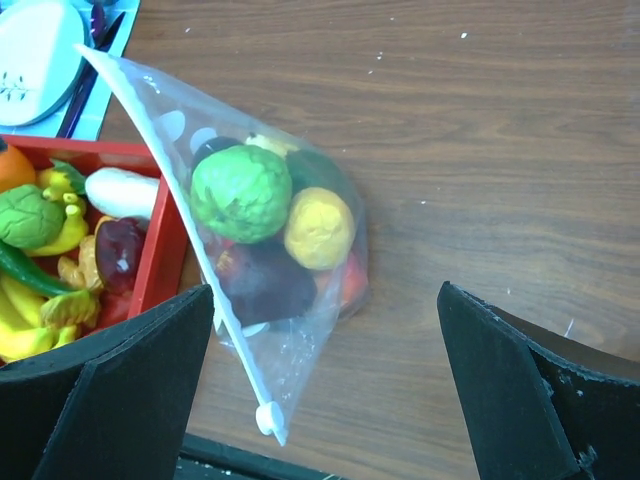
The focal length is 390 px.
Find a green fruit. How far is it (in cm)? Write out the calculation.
Location: (32, 220)
Opposite edges: (32, 185), (32, 248)
Span in the image = 248 - 185 = 63 px
Actual span: about 7.0 cm
Depth = focal length * actual span / span in the image = 390 * 7.0 / 63 = 43.3 cm
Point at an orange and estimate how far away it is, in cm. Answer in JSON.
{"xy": [16, 169], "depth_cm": 44.3}
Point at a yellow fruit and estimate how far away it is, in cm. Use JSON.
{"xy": [25, 300], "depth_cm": 45.7}
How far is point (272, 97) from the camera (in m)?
0.474
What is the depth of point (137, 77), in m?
0.227
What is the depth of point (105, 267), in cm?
39.9
